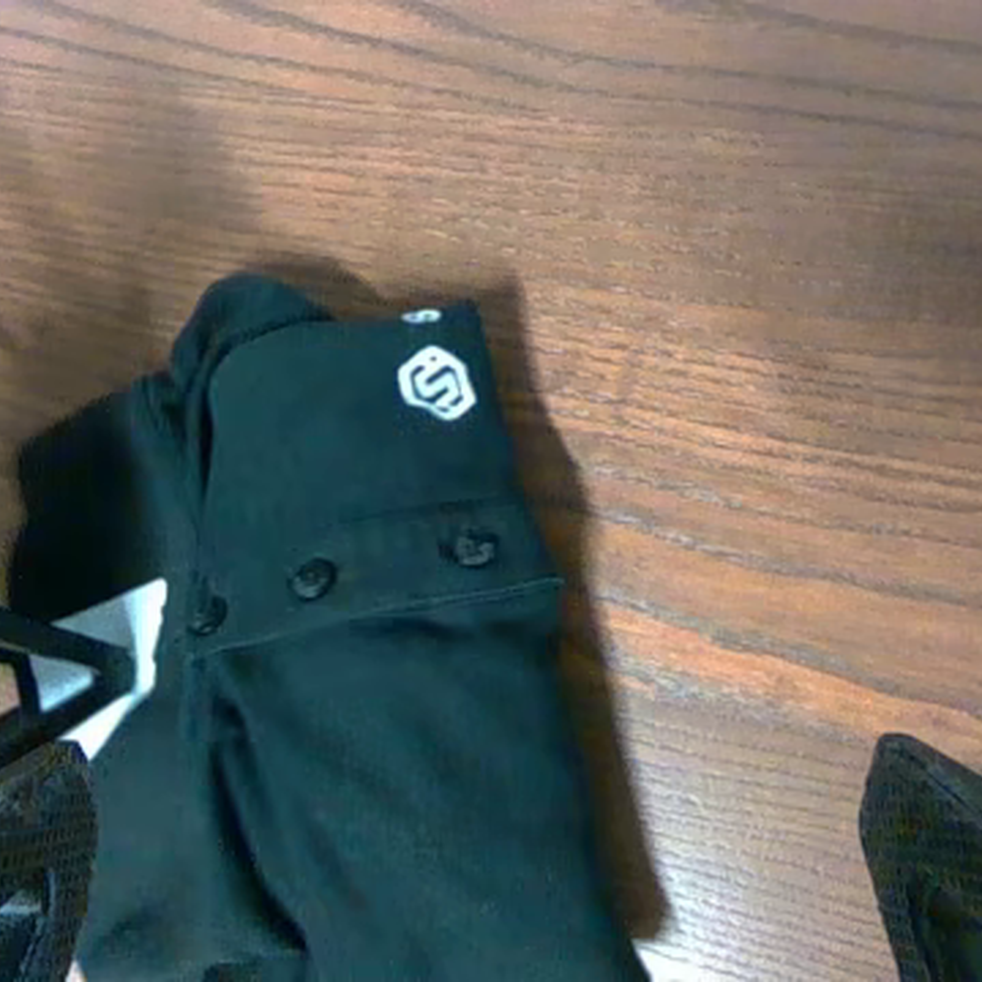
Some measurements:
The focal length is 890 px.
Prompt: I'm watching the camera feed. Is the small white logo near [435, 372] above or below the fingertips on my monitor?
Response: above

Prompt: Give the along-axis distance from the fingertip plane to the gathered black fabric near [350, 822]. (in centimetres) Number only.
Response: 12.5

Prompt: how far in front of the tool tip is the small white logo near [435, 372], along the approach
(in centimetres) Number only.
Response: 19.9

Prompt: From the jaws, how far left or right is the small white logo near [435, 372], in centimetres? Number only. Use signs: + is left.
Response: 1.3

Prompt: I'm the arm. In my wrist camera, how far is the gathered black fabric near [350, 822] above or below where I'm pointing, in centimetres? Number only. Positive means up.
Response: -12.8

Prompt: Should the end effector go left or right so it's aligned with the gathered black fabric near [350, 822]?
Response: left

